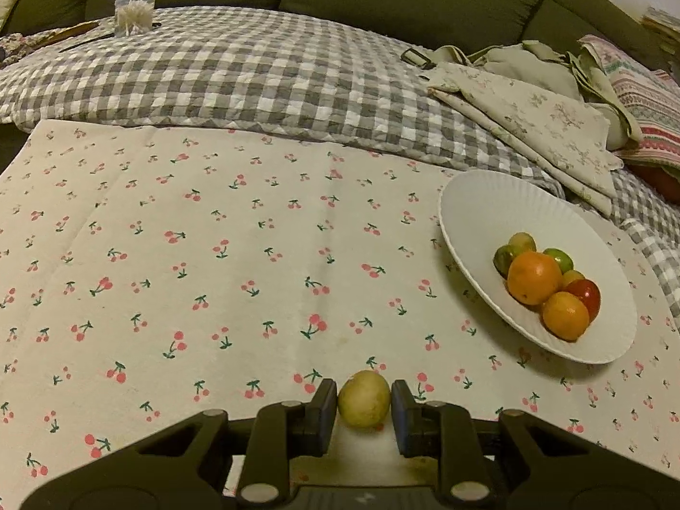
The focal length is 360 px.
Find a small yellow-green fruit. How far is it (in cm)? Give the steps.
Location: (363, 398)
Opposite edges: (361, 431), (366, 369)
Span in pixels = √((366 - 361)² + (431 - 369)²) = 62 px
Real span ≈ 2.8 cm
Depth = focal length · real span / span in pixels = 360 · 2.8 / 62 = 16.3 cm
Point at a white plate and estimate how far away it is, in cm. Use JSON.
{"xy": [470, 211], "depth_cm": 29.6}
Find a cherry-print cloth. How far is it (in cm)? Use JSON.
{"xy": [201, 249], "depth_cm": 23.3}
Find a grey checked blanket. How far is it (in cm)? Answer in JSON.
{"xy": [249, 77], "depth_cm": 31.5}
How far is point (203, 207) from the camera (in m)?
0.26
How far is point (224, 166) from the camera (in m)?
0.29
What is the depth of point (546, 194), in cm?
33.6
